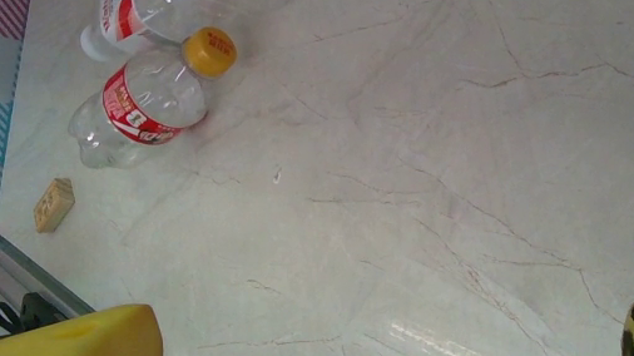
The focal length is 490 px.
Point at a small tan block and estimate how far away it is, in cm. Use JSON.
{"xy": [54, 204], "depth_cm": 48.5}
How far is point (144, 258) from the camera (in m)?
0.405
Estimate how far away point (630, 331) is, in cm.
9.1
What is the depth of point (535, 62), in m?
0.224
